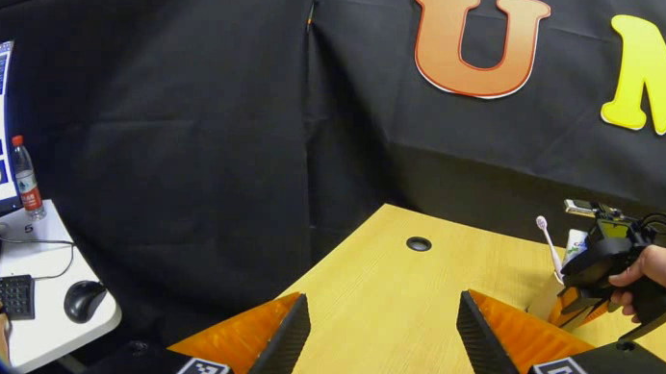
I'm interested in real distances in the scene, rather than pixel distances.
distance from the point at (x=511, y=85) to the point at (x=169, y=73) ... 71 centimeters
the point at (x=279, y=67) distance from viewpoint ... 64 centimeters
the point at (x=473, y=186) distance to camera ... 63 centimeters
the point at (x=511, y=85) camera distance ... 52 centimeters
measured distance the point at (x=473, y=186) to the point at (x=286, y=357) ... 63 centimeters
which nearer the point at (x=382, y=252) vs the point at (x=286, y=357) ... the point at (x=286, y=357)
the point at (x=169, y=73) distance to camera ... 54 centimeters
